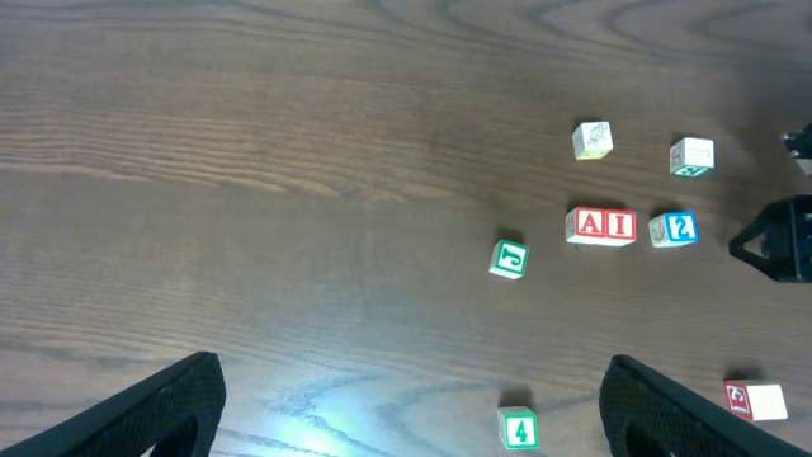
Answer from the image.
Which is safer from a crop that removes the bottom part of the photo, the block at (517, 418) or the blue-faced cube at (673, 227)?
the blue-faced cube

Suppose the green cube at (511, 253) is to be moved into the blue-faced cube at (673, 227)'s column of the photo. Is the needed shift toward the left?
no

If this photo were printed on clear film and viewed from the back, would the blue-faced cube at (673, 227) be on the left or right of the green cube at (511, 253)?
left

